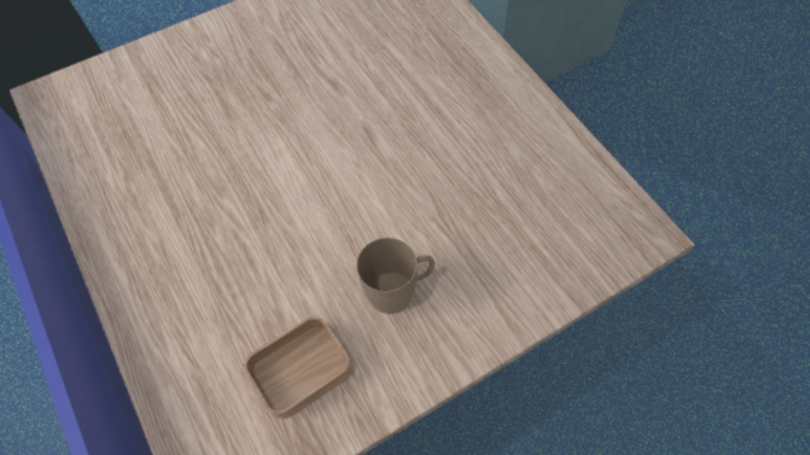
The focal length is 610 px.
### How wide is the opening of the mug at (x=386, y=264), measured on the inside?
approximately 94 millimeters

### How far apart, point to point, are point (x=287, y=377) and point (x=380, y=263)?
approximately 244 millimeters

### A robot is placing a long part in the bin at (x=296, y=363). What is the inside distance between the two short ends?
approximately 139 millimeters

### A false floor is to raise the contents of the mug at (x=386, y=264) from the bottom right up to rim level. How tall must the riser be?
approximately 112 millimeters

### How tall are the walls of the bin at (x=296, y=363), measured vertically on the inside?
approximately 36 millimeters

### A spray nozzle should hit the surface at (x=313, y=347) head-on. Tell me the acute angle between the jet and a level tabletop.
approximately 90°

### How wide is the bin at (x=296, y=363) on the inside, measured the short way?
approximately 105 millimeters

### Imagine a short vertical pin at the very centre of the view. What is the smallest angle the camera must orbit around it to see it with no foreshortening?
approximately 60°

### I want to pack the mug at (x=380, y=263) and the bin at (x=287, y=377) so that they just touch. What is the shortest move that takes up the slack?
approximately 79 millimeters

